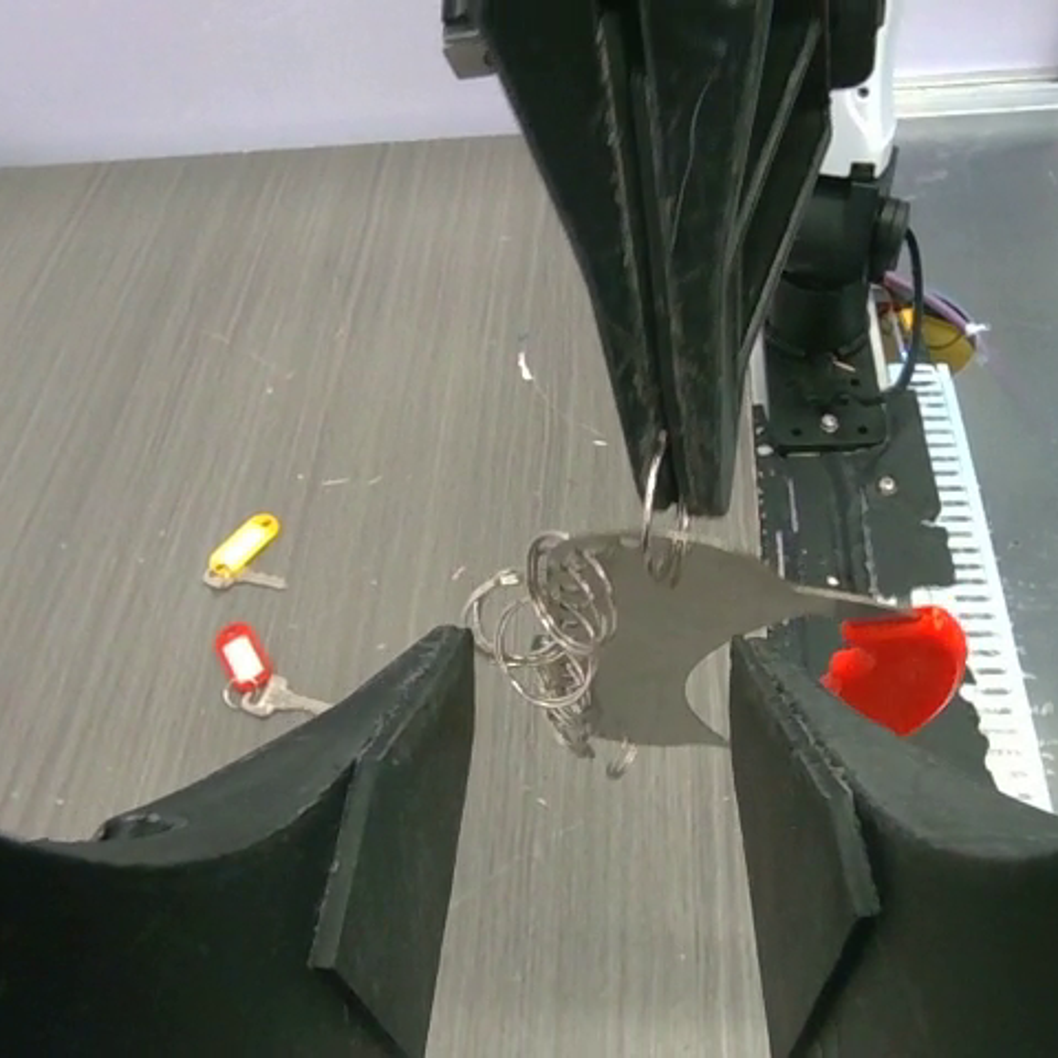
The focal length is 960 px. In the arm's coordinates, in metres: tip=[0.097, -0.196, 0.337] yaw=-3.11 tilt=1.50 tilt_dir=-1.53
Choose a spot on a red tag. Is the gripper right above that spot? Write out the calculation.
Red tag: pixel (239, 649)
Spot straight below the gripper: (615, 726)
Error right in the image ≈ -0.244 m
Error up in the image ≈ 0.192 m
Image right, in the arm's axes = (cos(yaw), sin(yaw)) = (cos(-3.11), sin(-3.11)) = (-1.000, -0.032)
Image up, in the arm's axes = (-sin(yaw), cos(yaw)) = (0.032, -1.000)
Move = error right × image right + error up × image up = -0.244 × (-1.000, -0.032) + 0.192 × (0.032, -1.000) = (0.250, -0.184) m
Target = tip + move = (0.097, -0.196) + (0.250, -0.184) = (0.347, -0.380) m
Distance to move = √(0.250² + (-0.184)²) = 0.310 m
Lined up (within 0.02 m)? 0.310 ≥ 0.02, so no
